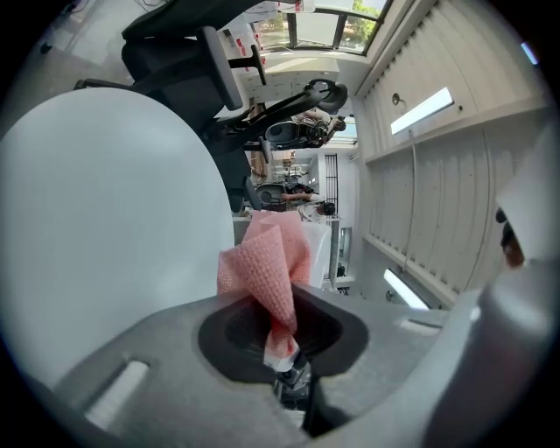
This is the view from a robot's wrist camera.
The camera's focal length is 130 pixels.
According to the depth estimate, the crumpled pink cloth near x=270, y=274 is eight centimetres from the camera.
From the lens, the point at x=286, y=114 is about forty-two centimetres away.
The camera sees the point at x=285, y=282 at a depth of eight centimetres.
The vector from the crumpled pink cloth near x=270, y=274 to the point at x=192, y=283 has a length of twenty-three centimetres.
